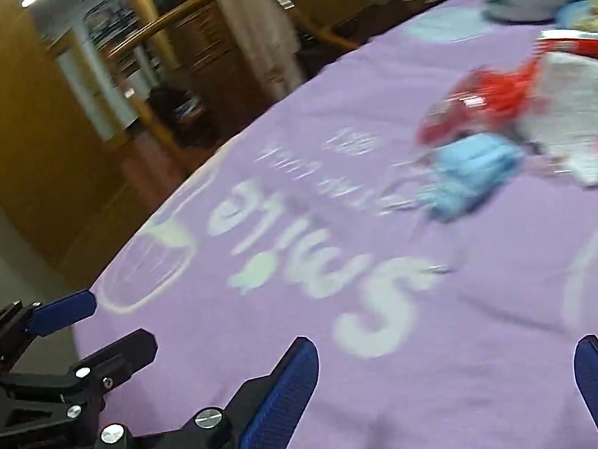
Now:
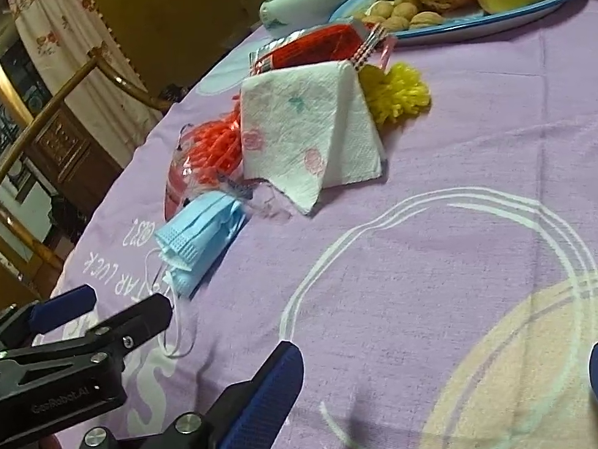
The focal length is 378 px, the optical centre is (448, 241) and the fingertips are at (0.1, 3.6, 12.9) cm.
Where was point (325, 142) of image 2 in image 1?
out of view
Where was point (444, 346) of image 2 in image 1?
out of view
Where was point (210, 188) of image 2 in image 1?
[491, 130]
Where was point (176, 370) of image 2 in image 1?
[433, 286]
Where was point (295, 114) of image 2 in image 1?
[597, 102]
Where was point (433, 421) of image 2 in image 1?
out of view
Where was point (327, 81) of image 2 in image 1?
out of view
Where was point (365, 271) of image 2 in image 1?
out of view
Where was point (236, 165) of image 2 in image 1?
[509, 119]
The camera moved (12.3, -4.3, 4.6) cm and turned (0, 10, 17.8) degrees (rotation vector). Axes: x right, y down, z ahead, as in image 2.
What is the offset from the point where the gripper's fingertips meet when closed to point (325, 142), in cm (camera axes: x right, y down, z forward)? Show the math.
Match in image 1: out of view, so can't triangulate
Depth by eye ≈ 20.7 cm
Right of the camera ≈ -7.2 cm
Down from the camera ≈ -5.7 cm
Offset = (right, down, depth) − fingertips = (-7.2, -5.7, 20.7) − (0.1, 3.6, 12.9) = (-7.3, -9.3, 7.8) cm
Is that point where the fingertips would close? no
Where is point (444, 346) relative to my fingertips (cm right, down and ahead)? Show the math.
Match in image 1: out of view, so can't triangulate
Depth by eye ≈ 15.3 cm
Right of the camera ≈ -0.2 cm
Down from the camera ≈ 4.4 cm
Offset = (right, down, depth) − fingertips = (-0.2, 4.4, 15.3) − (0.1, 3.6, 12.9) = (-0.3, 0.8, 2.4) cm
Is that point where the fingertips would close? no
